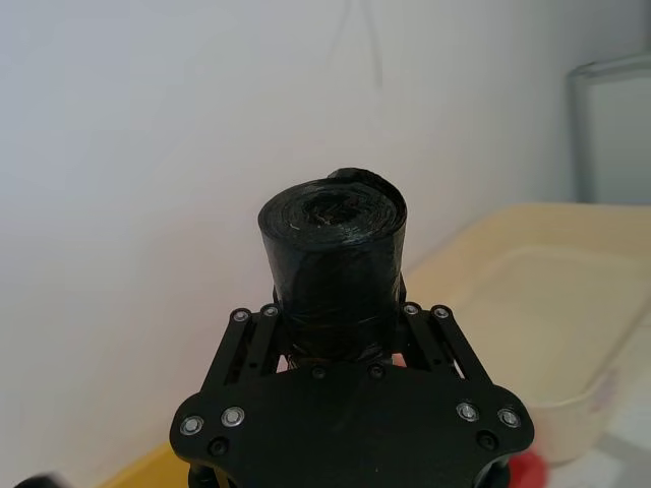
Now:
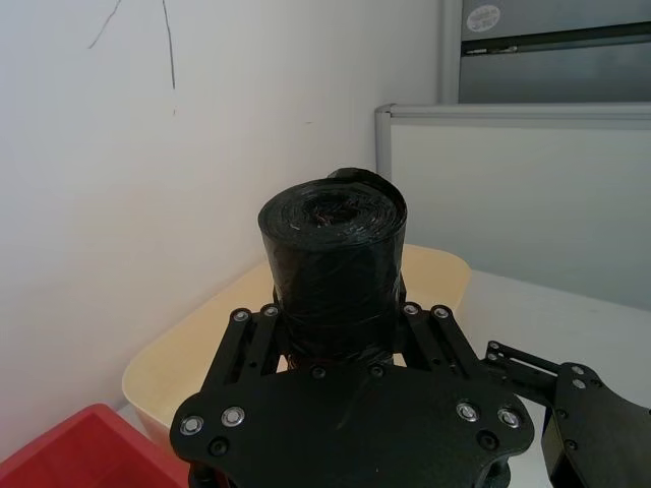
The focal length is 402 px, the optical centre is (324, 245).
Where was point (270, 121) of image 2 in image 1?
[457, 107]
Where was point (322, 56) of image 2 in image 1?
[505, 33]
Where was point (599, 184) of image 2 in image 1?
out of view
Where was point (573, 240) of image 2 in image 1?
out of view
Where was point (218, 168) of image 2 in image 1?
[415, 156]
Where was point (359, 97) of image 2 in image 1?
[548, 64]
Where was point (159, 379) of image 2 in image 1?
hidden
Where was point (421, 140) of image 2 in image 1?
[631, 96]
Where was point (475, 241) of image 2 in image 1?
out of view
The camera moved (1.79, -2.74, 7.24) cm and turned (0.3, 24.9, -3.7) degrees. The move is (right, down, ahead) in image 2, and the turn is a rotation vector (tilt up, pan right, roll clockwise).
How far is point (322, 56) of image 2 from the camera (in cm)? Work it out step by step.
In image 1: (505, 33)
Lens distortion: small
Without the rotation = (505, 33) rotated by (-0.3, -24.9, 3.7) degrees = (331, 61)
Shift in x = 331 - 322 = 9 px, too small to triangulate
Depth by eye ≈ 62.7 cm
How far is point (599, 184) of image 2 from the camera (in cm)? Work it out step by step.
In image 1: out of view, so can't triangulate
Depth by eye ≈ 63.2 cm
